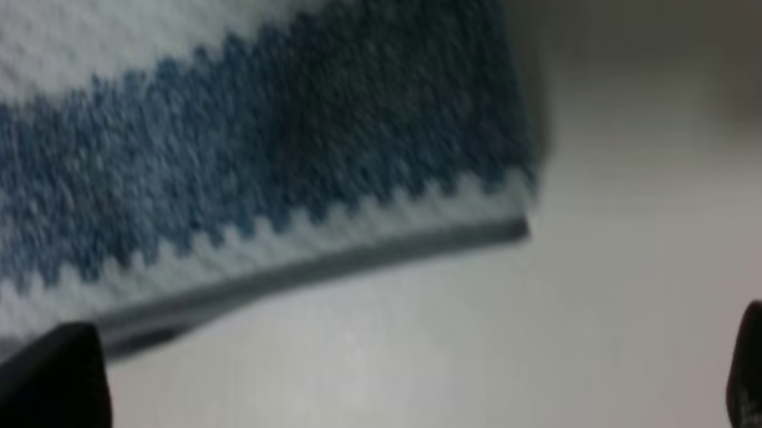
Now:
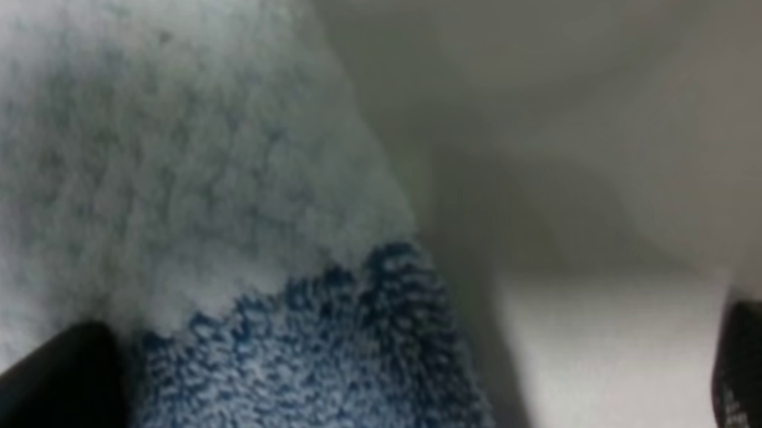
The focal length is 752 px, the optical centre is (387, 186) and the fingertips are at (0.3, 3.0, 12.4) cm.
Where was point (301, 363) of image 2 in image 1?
[401, 44]
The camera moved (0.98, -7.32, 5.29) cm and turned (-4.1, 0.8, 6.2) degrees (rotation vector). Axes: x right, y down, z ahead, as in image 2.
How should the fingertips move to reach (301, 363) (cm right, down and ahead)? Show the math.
Match in image 1: (401, 44)
Lens distortion: small
Corrected for the turn = (401, 44) rotated by (4.1, -0.8, -6.2) degrees = (372, -13)
Parallax in y = -13 - 363 = -376 px
Pixels from centre = -13 - 186 = -199 px
Depth = (focal length * move down - pixels from centre * move ahead) / parallax = (752 * (-7.32) - (-199) * 5.29) / (-376) = (-5504.64 - (-1052.71)) / (-376) = -4451.93 / (-376) = 11.8 cm
Right of the camera = (x - centre x) * depth / focal length = (301 - 387) * 11.8 / 752 = -1.3 cm
Down from the camera = (y - centre y) * depth / focal length = (363 - 186) * 11.8 / 752 = 2.8 cm
From the fingertips = (right, down, depth) - fingertips = (-1.3, 2.8, 11.8) - (0.3, 3.0, 12.4) = (-1.6, -0.2, -0.6) cm
Between the fingers? yes
